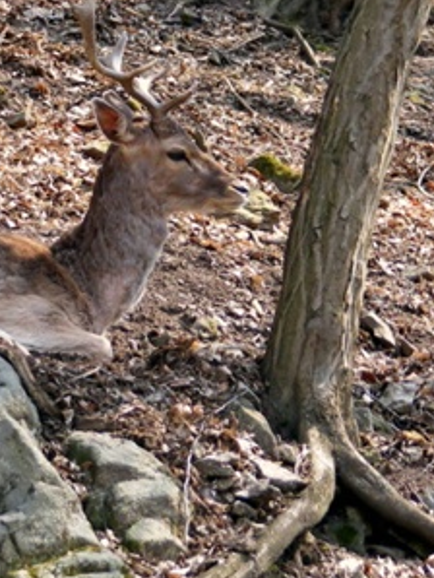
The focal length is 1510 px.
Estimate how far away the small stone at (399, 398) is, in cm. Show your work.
Edges: (380, 396), (418, 396)
Real size: about 20.2 cm
Size in the image = 418 - 380 = 38 px
Distance from the camera = focal length * real size / size in the image = 1510 * 20.2 / 38 = 802.7 cm
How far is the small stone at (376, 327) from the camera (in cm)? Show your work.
Edges: (361, 313), (397, 348)
Real size: about 29.2 cm
Size in the image = sqrt((397 - 361)^2 + (348 - 313)^2) = 50 px
Distance from the camera = focal length * real size / size in the image = 1510 * 29.2 / 50 = 881.8 cm
